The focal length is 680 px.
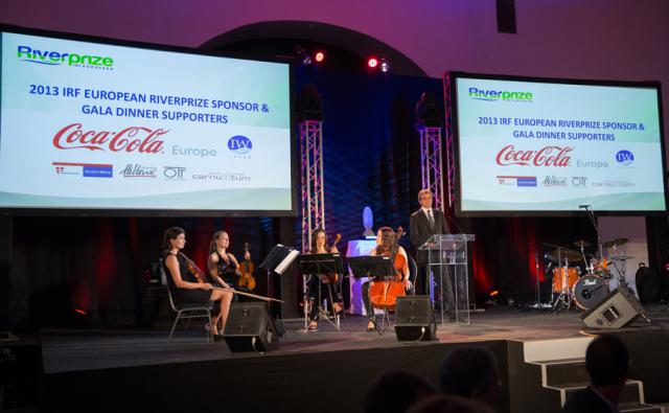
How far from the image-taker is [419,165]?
10188 millimetres

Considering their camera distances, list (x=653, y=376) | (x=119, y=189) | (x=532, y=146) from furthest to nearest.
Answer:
(x=532, y=146) > (x=119, y=189) > (x=653, y=376)

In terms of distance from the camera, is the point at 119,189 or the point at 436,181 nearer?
the point at 119,189

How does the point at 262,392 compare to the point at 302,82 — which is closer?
the point at 262,392

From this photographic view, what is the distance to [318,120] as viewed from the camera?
348 inches

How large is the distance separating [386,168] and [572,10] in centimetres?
454

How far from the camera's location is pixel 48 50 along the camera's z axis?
7.25m

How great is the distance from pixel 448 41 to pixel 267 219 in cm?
432

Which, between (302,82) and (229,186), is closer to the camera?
(229,186)

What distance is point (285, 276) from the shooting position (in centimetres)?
874

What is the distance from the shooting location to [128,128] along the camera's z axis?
25.0ft

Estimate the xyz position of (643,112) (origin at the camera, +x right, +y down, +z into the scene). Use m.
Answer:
(4.45, -1.36, 9.84)

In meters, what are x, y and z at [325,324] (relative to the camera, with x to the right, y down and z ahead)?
(-0.10, 1.33, 7.71)

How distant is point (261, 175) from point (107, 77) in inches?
81.5

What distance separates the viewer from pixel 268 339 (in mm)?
5043

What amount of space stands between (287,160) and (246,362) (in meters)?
4.11

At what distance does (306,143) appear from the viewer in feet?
29.6

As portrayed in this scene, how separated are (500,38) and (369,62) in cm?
266

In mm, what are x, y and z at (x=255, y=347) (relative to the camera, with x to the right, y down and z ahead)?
(-570, 1020, 4934)

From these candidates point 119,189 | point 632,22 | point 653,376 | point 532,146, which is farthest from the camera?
point 632,22

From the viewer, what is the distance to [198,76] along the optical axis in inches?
316

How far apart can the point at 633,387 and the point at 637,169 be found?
5.37m

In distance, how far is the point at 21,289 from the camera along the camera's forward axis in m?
7.86
